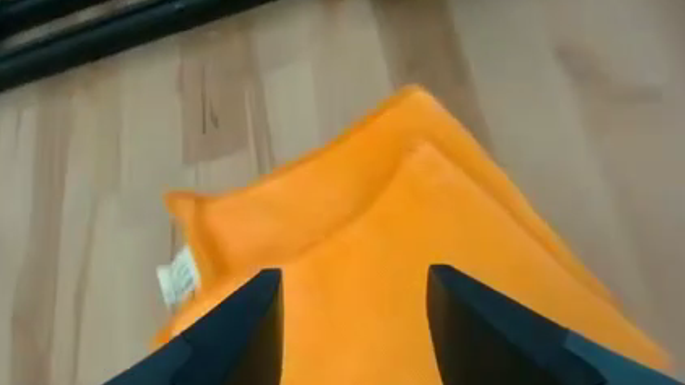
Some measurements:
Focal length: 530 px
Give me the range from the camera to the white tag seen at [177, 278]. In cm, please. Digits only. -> 27.6
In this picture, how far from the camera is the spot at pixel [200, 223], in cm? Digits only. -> 27.9
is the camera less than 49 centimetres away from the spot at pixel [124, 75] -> yes
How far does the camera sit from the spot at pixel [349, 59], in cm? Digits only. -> 31.2
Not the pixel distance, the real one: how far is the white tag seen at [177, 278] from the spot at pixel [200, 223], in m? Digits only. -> 0.032
